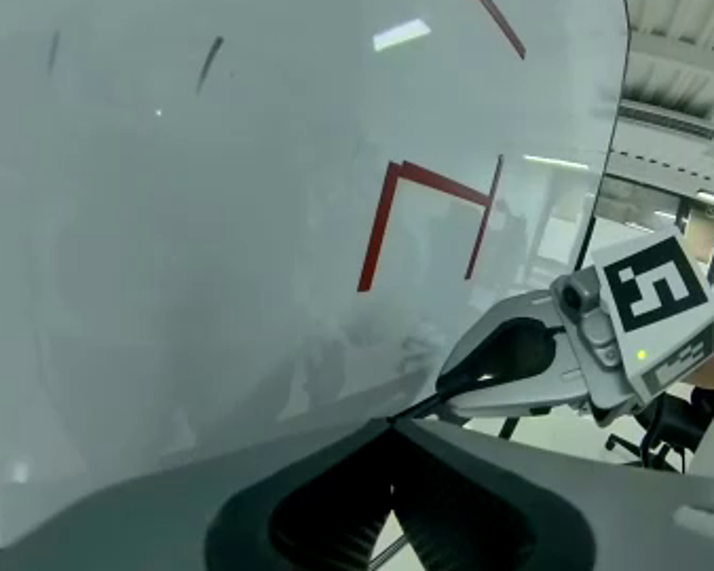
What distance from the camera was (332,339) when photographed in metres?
0.20

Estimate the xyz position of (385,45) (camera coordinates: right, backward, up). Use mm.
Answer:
(12, -140, 125)

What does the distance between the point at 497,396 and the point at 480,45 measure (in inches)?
10.06

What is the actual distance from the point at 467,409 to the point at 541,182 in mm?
308

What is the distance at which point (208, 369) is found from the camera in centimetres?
14.5

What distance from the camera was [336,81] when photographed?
0.13m

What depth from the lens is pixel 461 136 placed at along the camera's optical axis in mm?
211

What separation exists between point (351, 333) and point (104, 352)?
0.451 feet

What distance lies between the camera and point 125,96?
0.278 feet

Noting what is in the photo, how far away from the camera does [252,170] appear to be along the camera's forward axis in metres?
0.13

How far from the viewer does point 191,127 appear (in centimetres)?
10.4

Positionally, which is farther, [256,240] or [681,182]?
[681,182]

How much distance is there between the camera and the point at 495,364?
0.814ft

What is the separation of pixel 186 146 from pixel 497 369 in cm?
26.2

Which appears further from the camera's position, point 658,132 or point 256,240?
point 658,132

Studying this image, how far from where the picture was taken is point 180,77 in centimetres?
9.3

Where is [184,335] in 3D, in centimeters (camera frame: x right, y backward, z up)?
(-7.5, -13.2, -2.2)

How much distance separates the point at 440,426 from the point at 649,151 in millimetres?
4447

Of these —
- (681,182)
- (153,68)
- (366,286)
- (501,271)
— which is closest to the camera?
(153,68)

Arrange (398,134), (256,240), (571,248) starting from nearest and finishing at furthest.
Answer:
1. (256,240)
2. (398,134)
3. (571,248)

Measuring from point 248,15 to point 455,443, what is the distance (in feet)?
0.55

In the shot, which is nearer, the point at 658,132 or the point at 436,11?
the point at 436,11

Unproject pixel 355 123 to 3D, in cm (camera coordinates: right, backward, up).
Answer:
(-0.2, -14.9, 8.1)
